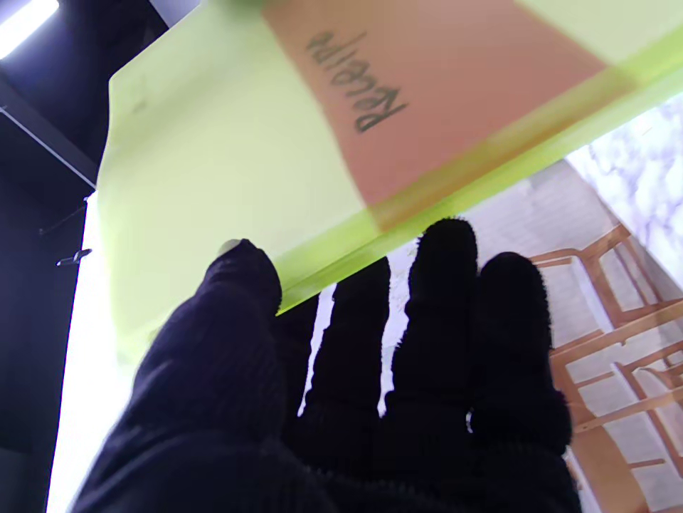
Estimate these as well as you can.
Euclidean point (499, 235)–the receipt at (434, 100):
24.1 inches
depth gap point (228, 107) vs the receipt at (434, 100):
1.7 inches
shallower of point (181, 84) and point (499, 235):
Point (181, 84)
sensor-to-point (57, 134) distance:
113.8 inches
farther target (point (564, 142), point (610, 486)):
Point (610, 486)
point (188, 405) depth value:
2.7 inches
